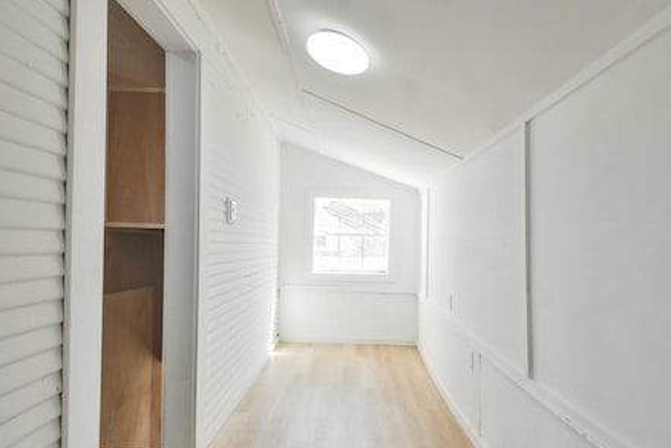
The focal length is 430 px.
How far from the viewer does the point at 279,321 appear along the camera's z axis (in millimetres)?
5040

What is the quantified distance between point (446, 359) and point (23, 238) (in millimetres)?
2898

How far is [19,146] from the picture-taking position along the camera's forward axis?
101cm

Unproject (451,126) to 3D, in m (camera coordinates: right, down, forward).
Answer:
(0.65, -0.53, 2.35)

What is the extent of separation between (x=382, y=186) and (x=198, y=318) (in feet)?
10.8

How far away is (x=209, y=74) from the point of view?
237 centimetres

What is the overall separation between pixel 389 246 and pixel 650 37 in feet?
13.2

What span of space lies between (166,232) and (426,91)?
1.44 m

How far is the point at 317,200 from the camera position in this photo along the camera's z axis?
16.8 feet

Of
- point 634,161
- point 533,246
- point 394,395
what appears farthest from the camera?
point 394,395

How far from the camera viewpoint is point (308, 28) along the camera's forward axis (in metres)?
1.97

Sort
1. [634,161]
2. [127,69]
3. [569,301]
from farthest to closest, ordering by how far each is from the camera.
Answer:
[127,69] > [569,301] > [634,161]

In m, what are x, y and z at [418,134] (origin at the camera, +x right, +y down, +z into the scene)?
(0.54, -0.56, 2.72)

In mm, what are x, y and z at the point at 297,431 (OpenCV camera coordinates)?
(-228, 1292, 2586)

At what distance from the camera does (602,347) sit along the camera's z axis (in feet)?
3.91

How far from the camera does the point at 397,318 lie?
496 cm

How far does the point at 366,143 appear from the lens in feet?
11.6

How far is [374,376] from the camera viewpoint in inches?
147

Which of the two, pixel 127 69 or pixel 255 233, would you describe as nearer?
pixel 127 69

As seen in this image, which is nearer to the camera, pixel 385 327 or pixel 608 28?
pixel 608 28

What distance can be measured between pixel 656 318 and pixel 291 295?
434 cm

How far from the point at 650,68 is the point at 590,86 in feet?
0.91

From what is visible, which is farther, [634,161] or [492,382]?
[492,382]
